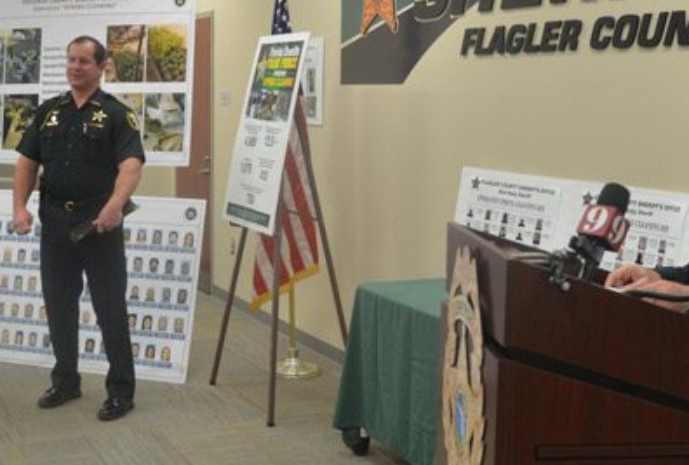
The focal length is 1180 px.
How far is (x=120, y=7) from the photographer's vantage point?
6.10 m

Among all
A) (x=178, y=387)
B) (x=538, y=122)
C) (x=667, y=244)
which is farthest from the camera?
(x=178, y=387)

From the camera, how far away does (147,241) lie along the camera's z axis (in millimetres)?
5902

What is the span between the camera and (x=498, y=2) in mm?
4872

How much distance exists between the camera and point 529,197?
15.3ft

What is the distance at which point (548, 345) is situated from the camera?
192 cm

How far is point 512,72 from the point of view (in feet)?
15.8

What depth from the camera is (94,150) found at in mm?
5040

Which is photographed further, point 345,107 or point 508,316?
point 345,107

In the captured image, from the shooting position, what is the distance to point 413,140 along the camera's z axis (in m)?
5.62

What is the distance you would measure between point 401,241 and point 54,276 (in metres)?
1.65

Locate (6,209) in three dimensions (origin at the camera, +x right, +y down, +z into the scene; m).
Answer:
(-1.79, -0.12, 6.26)

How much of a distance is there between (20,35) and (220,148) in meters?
2.24

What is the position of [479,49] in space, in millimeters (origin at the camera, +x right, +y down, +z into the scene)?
(572, -775, 5026)

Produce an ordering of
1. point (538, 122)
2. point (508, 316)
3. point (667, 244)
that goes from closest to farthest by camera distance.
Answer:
point (508, 316)
point (667, 244)
point (538, 122)

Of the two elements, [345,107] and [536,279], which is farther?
[345,107]

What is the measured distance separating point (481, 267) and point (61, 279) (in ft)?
11.5

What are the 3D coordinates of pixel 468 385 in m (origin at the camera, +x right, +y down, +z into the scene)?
(0.22, 0.27, 2.08)

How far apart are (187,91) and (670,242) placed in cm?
295

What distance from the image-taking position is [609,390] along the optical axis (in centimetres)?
196

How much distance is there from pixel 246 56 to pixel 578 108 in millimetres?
3666

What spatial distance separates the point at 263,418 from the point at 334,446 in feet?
1.66
